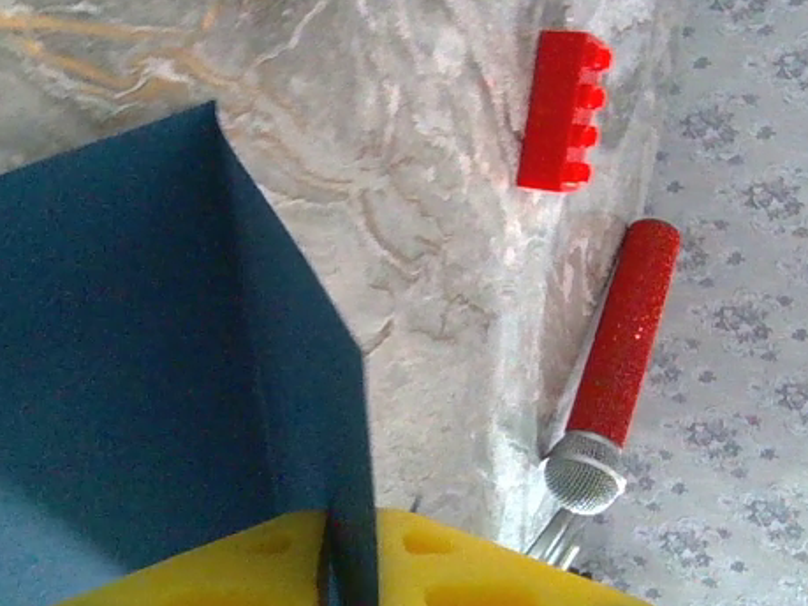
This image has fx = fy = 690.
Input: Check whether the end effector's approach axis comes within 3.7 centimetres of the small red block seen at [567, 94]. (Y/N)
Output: N.
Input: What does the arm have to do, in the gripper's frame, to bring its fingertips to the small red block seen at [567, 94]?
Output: 8.9 centimetres right, 2.3 centimetres up and 21.6 centimetres forward.
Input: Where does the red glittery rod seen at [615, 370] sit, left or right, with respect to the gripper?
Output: right
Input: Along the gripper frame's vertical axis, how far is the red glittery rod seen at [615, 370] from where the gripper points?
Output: 18.8 centimetres down.
